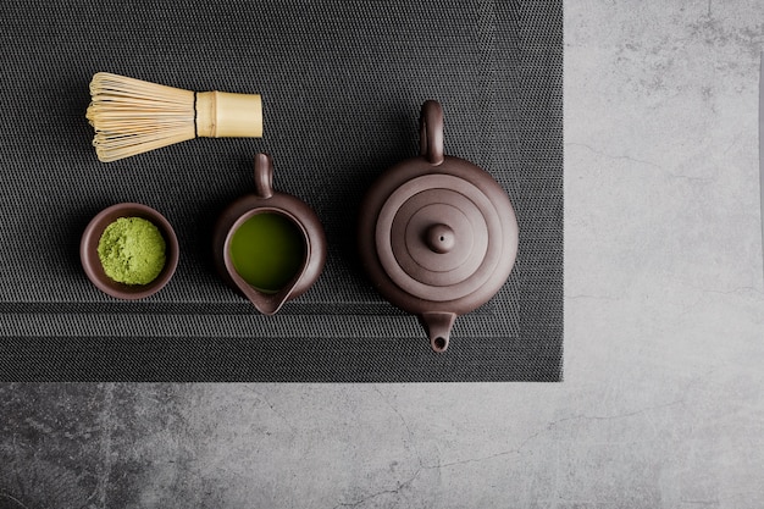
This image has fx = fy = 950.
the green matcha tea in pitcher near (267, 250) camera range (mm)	581
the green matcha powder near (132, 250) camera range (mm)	577
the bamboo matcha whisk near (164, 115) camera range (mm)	587
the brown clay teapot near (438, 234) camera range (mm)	539
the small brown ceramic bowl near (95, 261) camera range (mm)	582
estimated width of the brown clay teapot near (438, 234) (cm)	9
